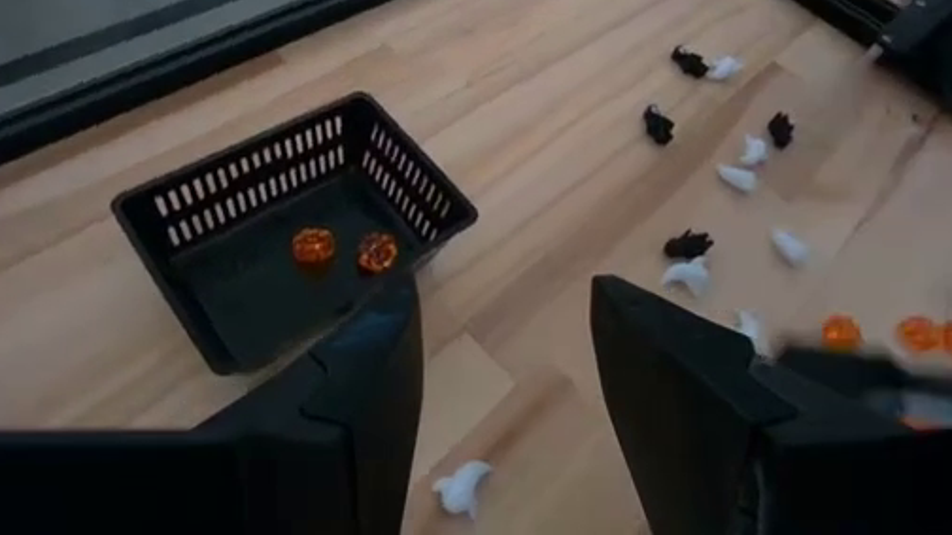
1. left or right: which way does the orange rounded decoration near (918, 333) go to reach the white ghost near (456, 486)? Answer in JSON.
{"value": "left"}
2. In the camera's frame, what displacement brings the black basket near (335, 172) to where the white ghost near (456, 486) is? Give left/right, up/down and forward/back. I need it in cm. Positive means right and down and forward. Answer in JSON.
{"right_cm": 7.9, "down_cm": 15.8, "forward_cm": -9.9}
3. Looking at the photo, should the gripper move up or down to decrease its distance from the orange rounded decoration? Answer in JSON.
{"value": "down"}
